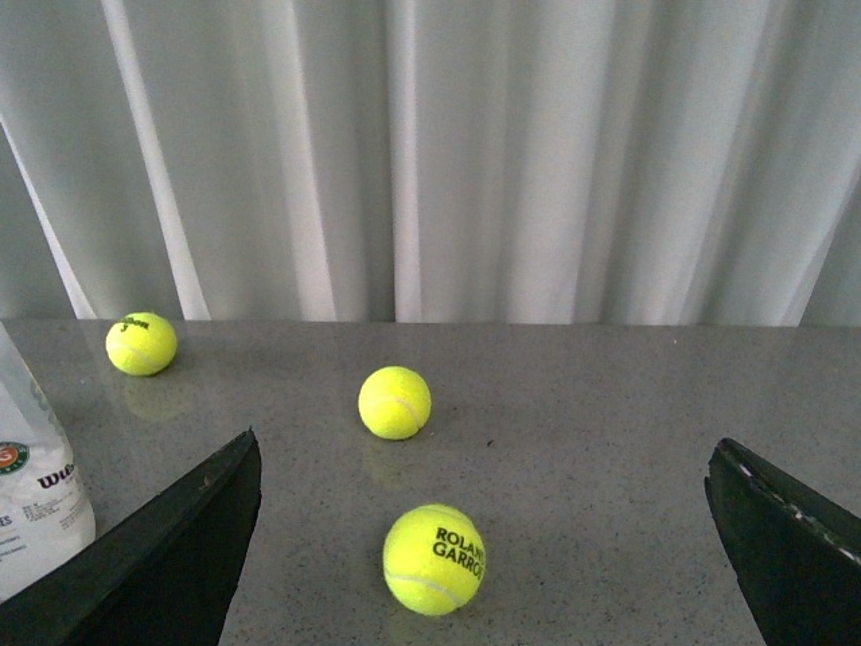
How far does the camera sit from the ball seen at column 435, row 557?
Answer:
about 33.2cm
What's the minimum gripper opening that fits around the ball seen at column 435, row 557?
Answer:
about 6.6cm
